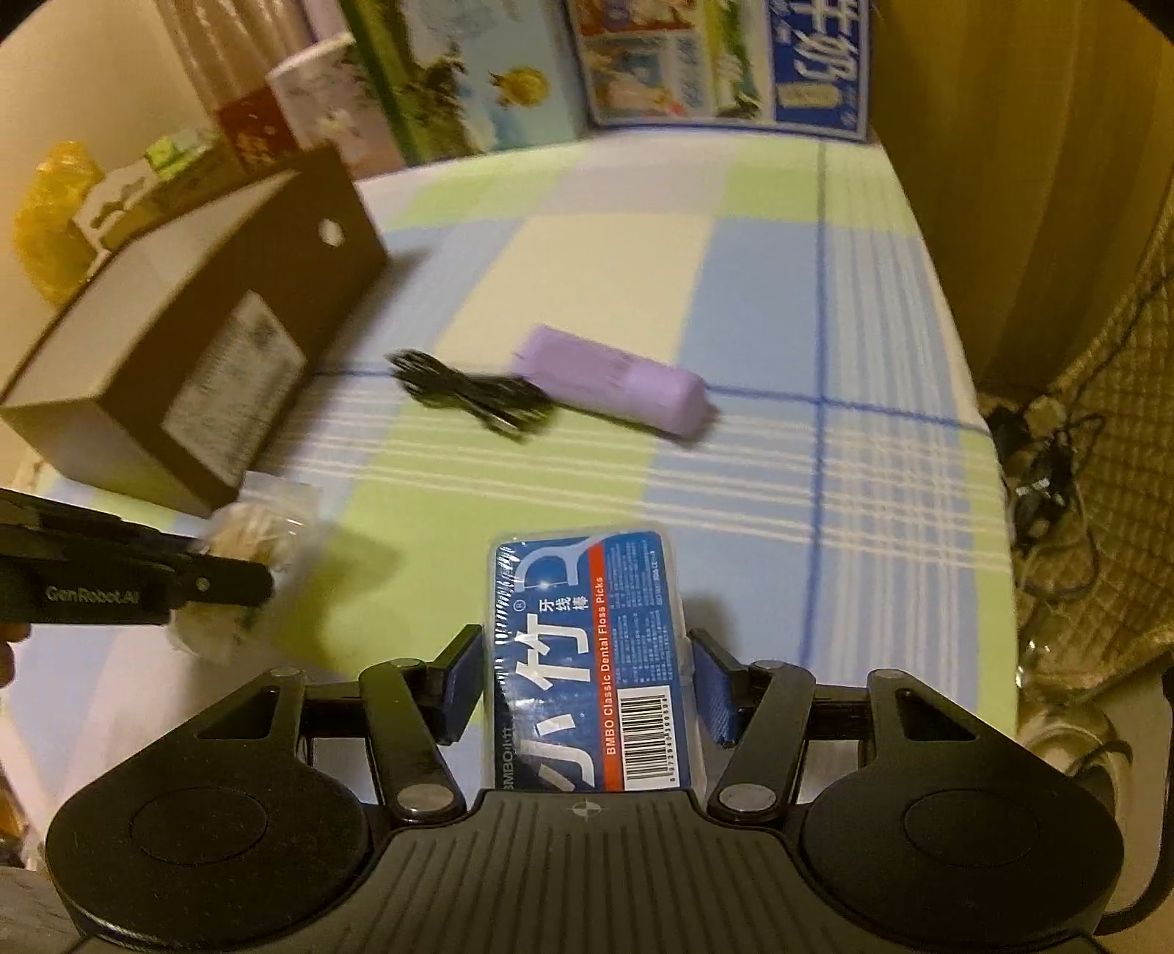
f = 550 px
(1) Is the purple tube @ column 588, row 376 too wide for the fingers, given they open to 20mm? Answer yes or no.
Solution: Yes
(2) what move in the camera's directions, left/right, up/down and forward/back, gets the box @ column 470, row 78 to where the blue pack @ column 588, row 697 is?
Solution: 114mm to the right, 458mm down and 288mm back
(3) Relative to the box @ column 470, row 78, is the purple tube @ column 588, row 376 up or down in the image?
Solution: Down
